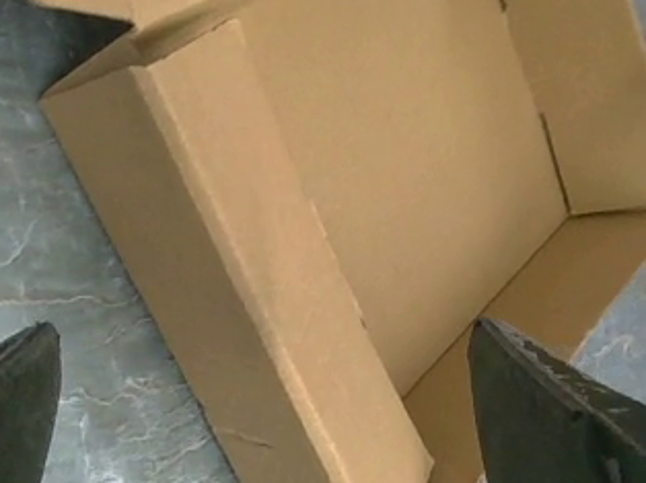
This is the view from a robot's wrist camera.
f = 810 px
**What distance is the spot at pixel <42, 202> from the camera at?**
Roughly 24.3 centimeters from the viewpoint.

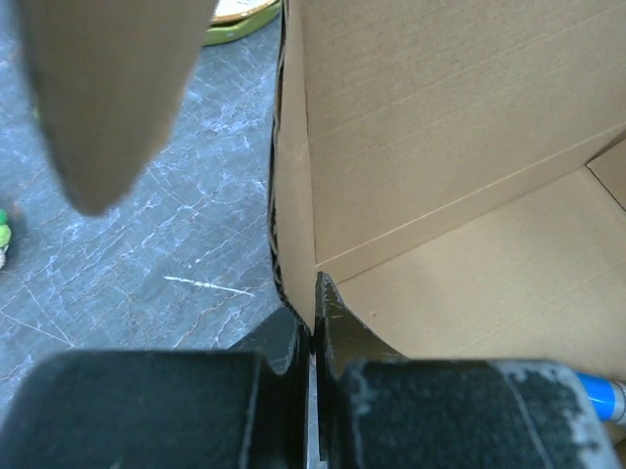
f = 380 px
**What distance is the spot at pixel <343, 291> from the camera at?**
Roughly 27.7 centimeters from the viewpoint.

